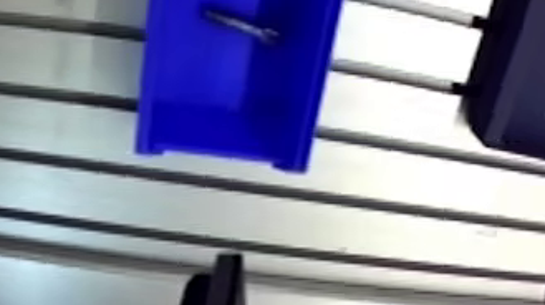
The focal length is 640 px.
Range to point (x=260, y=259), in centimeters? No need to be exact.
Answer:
49 centimeters.
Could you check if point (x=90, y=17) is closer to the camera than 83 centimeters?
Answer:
Yes.
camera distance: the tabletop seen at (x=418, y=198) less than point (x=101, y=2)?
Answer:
No.
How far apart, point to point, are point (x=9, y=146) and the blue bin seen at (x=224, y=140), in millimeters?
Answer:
161 millimeters.
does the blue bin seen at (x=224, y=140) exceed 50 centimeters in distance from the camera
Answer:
No.
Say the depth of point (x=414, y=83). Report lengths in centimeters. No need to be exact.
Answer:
44 centimeters.
